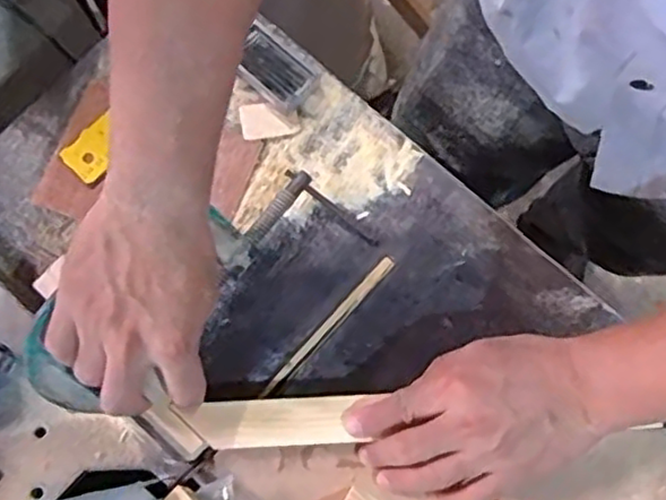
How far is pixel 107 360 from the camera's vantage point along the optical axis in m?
0.45

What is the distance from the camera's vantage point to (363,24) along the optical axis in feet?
4.49

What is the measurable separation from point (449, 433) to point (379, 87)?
1.02 m

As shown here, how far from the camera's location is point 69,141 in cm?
59.2

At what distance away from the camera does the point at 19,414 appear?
0.54 meters

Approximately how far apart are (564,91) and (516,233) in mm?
116

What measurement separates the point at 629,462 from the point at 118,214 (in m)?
0.39

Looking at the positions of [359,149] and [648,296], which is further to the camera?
[648,296]

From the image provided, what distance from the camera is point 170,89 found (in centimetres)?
39.1

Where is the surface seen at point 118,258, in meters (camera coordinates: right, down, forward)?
(-0.130, 0.005, 0.441)

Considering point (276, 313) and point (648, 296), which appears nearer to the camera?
point (276, 313)

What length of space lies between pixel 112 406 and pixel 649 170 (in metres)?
0.39

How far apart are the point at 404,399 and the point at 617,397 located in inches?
5.35

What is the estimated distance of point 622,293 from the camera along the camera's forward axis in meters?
1.35

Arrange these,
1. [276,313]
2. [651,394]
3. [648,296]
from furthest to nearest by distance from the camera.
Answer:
[648,296], [276,313], [651,394]

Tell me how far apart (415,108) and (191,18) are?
0.31 metres

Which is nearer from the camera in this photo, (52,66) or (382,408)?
(382,408)

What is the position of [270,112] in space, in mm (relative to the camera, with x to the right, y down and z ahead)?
(-49, -109, 582)

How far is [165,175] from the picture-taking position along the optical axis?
416 mm

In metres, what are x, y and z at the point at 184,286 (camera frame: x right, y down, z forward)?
(-0.090, 0.023, 0.444)

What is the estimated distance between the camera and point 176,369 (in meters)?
0.44

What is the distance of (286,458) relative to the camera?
519 millimetres

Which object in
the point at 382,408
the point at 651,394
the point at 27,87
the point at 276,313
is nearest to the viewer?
the point at 651,394
